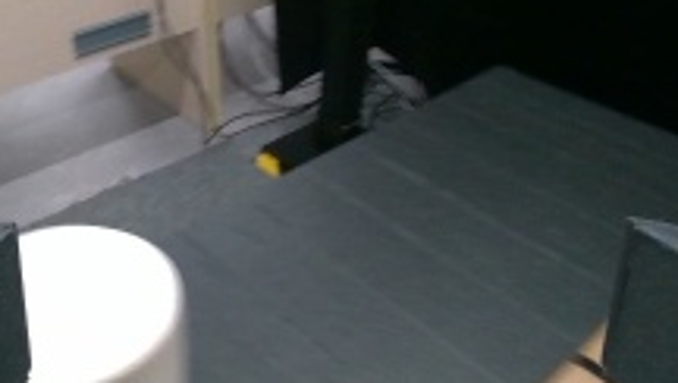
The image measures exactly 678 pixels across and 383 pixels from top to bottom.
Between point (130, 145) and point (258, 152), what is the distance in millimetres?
375

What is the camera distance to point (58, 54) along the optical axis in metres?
1.479

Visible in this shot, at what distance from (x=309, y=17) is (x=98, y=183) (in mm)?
690

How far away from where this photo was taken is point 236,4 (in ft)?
5.692

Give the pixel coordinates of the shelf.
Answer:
(456,224)

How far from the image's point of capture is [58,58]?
148.2cm

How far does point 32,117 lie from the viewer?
199.3cm

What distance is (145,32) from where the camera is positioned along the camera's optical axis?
1.609 m

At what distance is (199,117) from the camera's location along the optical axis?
1955mm

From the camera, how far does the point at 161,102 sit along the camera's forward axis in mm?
2103

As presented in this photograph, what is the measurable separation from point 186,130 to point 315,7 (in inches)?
22.61

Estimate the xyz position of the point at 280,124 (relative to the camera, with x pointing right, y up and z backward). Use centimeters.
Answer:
(-17.6, 19.7, -200.3)

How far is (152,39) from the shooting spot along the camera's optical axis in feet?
5.345

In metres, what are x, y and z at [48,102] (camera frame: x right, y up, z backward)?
(-0.921, 0.286, -2.065)
